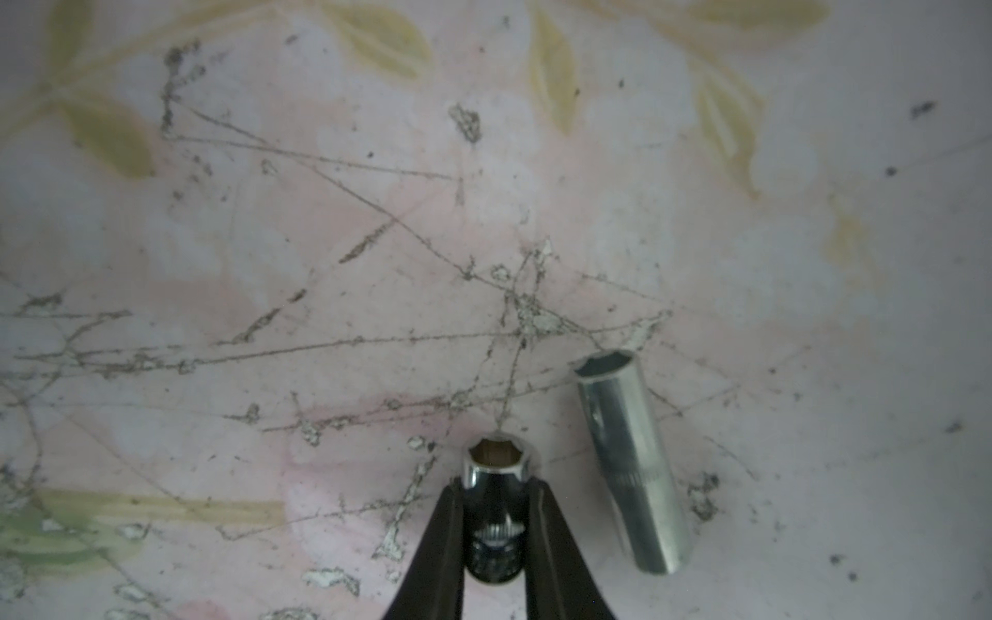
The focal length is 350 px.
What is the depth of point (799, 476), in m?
0.092
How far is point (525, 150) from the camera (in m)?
0.087
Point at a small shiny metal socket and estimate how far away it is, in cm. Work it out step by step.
Location: (483, 457)
Endpoints: (465, 506), (527, 508)
Span in the image = sqrt((527 - 465)^2 + (508 - 506)^2) = 62 px
Real span ≈ 1.5 cm
Distance from the camera = focal length * real span / span in the image = 350 * 1.5 / 62 = 8.5 cm
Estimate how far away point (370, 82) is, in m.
0.087
